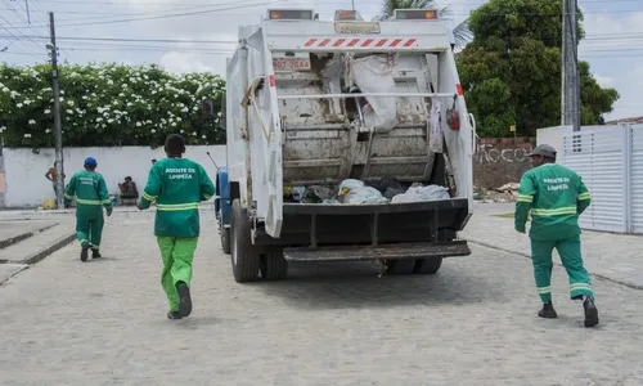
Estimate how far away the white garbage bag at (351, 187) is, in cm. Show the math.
Endpoints: (338, 193), (363, 182)
Real size: about 30.6 cm
Size in the image = sqrt((363 - 338)^2 + (193 - 182)^2) = 27 px
Focal length: about 800 px
Depth = focal length * real size / size in the image = 800 * 30.6 / 27 = 906.7 cm
